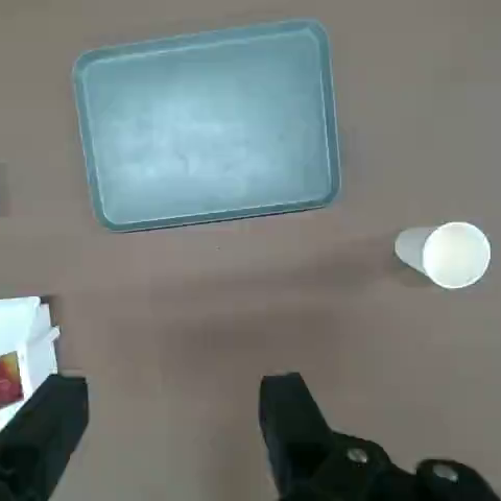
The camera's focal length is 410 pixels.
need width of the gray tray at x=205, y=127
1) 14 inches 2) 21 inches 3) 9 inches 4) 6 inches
1)
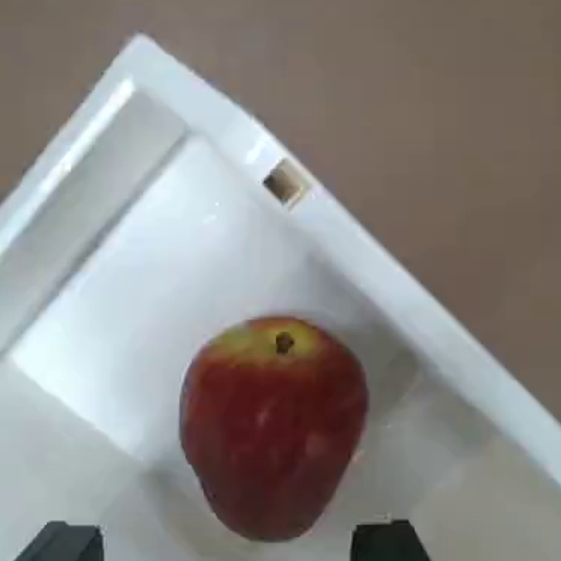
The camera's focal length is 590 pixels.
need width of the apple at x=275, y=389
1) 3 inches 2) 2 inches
1)
